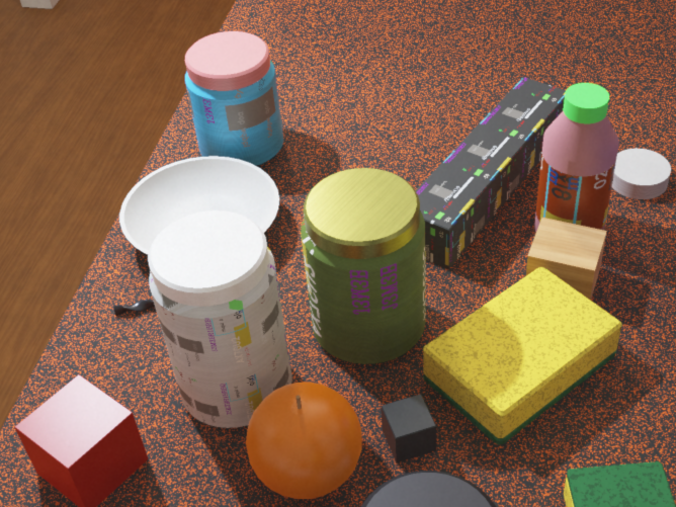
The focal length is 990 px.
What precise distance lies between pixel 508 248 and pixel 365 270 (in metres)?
0.182

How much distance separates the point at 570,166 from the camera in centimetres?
68.8

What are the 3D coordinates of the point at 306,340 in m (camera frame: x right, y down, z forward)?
(-0.022, 0.061, 0.696)

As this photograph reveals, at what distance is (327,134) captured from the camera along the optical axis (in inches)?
34.08

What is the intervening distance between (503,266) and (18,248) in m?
1.485

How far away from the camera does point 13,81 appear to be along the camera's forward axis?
244.7 cm

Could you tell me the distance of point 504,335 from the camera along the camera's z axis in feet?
2.110

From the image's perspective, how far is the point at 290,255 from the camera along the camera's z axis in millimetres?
759

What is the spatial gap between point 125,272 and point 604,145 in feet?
1.197

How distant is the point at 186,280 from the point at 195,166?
265 mm

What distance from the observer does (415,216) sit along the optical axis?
612 millimetres

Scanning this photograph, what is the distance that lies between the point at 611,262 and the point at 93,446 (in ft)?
1.283

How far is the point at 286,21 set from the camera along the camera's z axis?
39.52 inches

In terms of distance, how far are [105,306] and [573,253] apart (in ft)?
1.115

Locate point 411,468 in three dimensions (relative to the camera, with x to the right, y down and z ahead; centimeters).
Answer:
(4.6, 13.3, 61.5)

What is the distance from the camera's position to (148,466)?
630 mm

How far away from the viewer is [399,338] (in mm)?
659

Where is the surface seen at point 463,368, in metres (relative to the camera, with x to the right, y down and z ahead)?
(0.080, 0.073, 0.626)
